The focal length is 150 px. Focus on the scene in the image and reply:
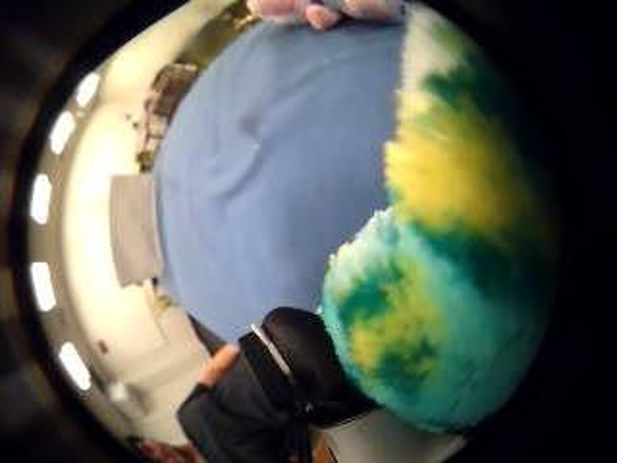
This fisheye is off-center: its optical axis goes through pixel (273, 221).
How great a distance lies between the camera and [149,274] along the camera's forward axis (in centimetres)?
31.9

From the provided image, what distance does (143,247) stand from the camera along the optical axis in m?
0.32

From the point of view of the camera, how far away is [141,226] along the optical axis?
1.076ft

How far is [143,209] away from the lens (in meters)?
0.34

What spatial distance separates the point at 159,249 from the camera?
0.35 m

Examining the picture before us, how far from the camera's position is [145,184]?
35.1cm
